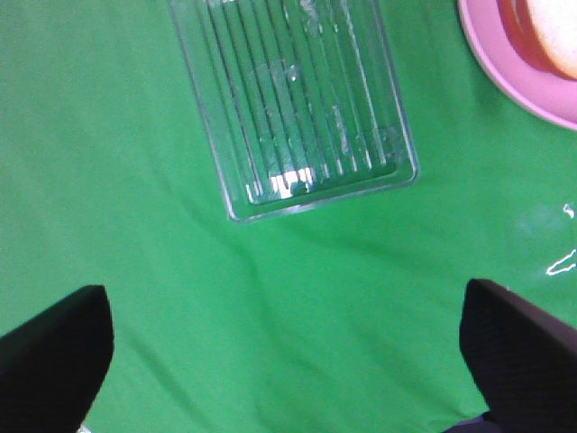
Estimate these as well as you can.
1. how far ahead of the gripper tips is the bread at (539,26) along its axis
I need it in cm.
About 21.1 cm.
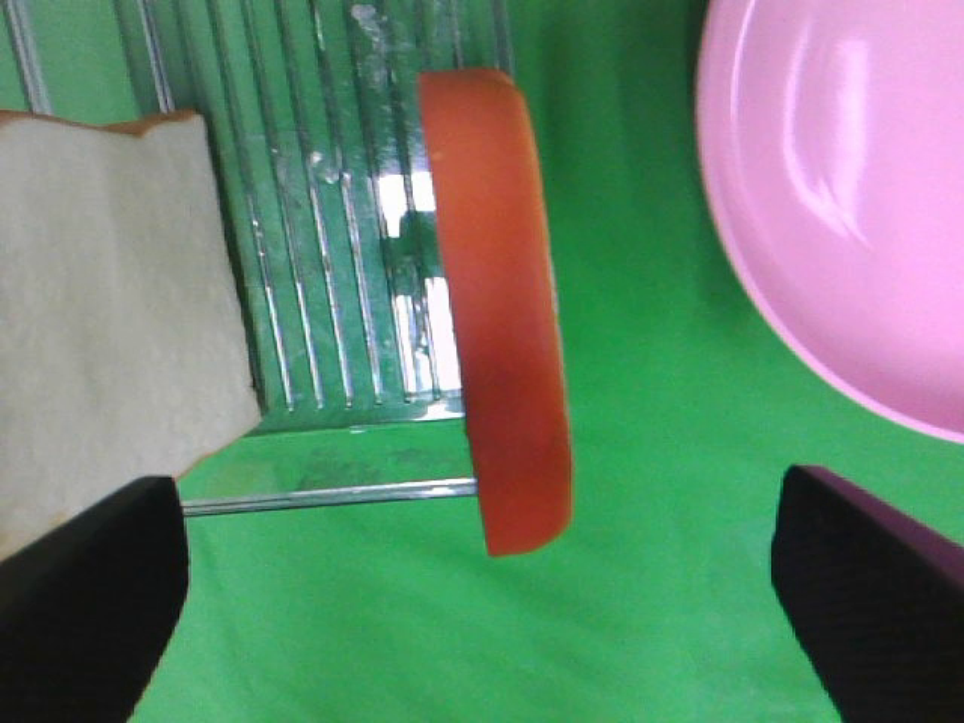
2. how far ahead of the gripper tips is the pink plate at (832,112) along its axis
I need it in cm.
About 13.9 cm.
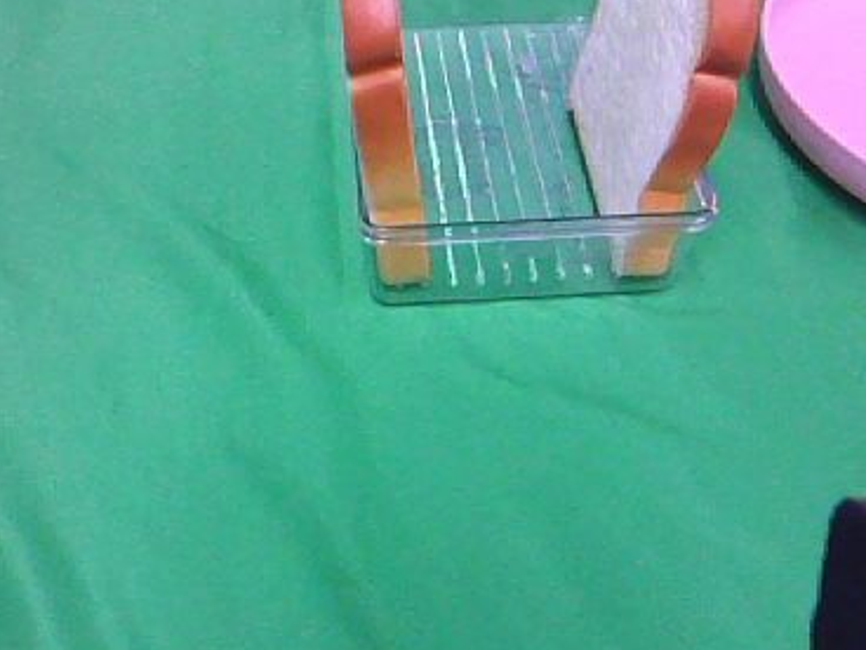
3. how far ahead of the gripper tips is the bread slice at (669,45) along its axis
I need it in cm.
About 31.8 cm.
